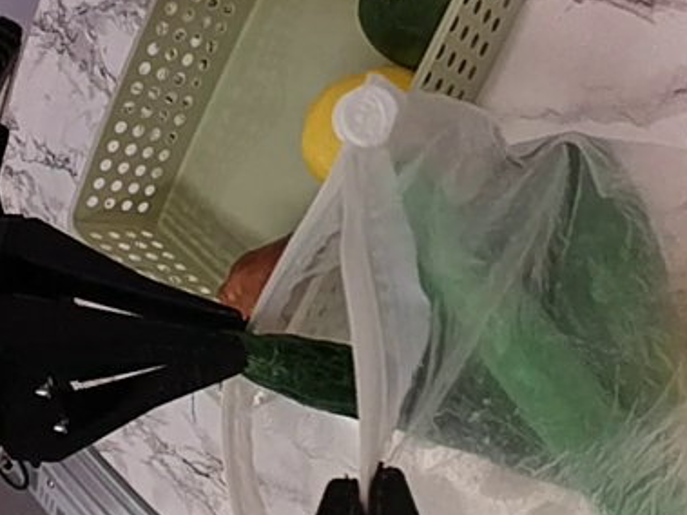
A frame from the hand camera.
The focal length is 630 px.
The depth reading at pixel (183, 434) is 47.8 cm.
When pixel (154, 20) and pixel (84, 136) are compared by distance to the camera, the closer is pixel (154, 20).
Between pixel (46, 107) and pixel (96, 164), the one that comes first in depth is pixel (96, 164).
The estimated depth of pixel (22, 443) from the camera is 17.6 cm.
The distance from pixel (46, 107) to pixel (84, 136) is 8.8 cm.
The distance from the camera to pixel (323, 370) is 19.3 cm.
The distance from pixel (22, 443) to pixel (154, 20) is 29.7 cm.
